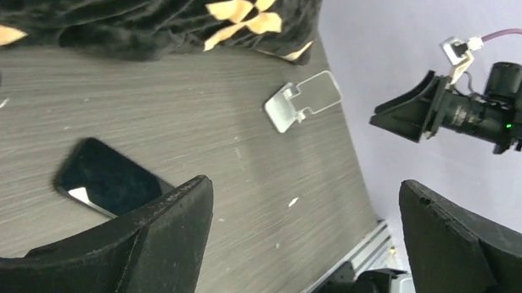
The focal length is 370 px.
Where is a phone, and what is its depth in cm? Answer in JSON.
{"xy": [102, 179], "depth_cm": 41.8}
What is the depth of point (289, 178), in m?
0.693
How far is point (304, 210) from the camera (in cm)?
70.4
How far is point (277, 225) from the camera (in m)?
0.635
